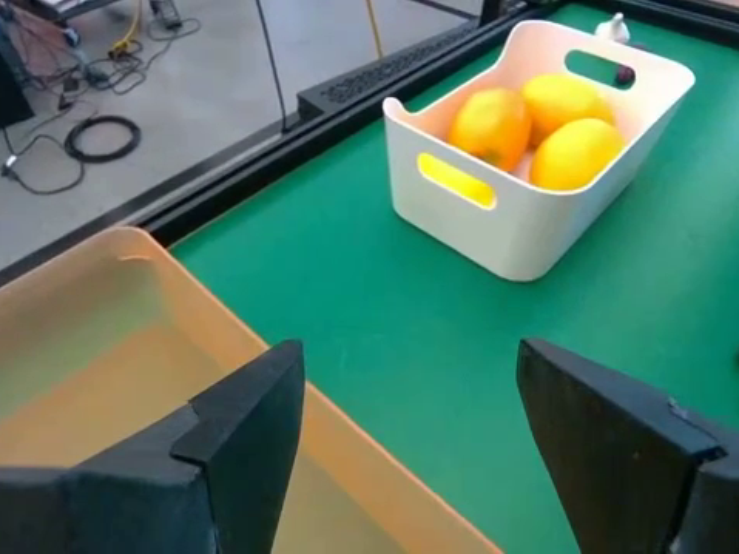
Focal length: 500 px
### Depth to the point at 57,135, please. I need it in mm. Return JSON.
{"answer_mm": 1938}

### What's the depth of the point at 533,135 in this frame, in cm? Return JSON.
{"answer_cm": 39.1}

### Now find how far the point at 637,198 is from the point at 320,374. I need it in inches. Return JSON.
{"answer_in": 10.9}

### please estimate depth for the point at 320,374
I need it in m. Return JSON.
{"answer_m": 0.281}

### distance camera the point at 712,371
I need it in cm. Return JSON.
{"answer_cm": 28.2}

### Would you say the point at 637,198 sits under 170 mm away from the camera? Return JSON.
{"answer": false}

